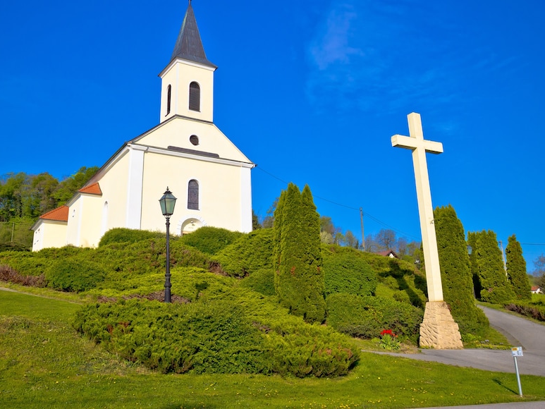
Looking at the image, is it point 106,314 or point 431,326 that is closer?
point 106,314

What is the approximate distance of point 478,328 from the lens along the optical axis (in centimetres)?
1417

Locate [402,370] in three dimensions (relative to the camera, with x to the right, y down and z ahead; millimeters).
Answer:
(2446, 3154, 8659)

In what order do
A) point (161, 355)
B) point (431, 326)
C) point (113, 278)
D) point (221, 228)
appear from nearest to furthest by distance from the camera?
point (161, 355)
point (431, 326)
point (113, 278)
point (221, 228)

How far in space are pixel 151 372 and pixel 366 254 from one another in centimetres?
1928

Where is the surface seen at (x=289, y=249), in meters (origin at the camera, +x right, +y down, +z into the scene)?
(0.49, 1.36, 13.36)

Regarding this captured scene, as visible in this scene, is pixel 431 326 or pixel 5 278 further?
pixel 5 278

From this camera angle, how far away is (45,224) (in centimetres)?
3208

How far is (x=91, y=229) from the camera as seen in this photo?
27935mm

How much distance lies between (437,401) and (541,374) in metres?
4.00

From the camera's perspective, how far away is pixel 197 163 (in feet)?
88.5

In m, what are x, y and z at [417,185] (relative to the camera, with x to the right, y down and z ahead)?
(4.25, -0.57, 13.54)

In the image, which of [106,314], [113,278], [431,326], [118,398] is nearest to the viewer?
[118,398]

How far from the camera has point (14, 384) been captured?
6107 millimetres

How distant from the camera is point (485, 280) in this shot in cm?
2424

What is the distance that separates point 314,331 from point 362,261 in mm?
7914

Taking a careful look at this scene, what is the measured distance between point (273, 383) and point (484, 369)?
4776 mm

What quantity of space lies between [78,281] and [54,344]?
6800 mm

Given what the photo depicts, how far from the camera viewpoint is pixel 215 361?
7782 millimetres

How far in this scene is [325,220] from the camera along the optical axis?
7253 cm

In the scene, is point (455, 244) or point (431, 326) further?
point (455, 244)

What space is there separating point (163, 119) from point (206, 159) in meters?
4.89

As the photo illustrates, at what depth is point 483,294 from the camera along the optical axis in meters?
24.3
